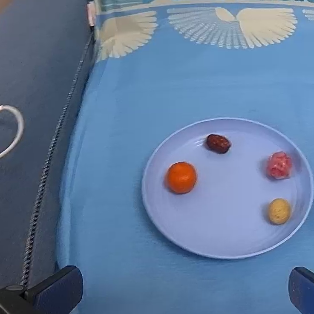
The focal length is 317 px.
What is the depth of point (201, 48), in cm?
54.9
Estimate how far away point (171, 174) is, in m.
0.367
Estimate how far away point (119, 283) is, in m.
0.321
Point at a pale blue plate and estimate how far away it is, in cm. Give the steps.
Location: (227, 240)
Opposite edges: (141, 188), (313, 188)
Span in pixels = 313 - 141 = 172 px
Physical span ≈ 19.7 cm
Distance from the camera = focal length * physical span / span in pixels = 317 * 19.7 / 172 = 36.3 cm
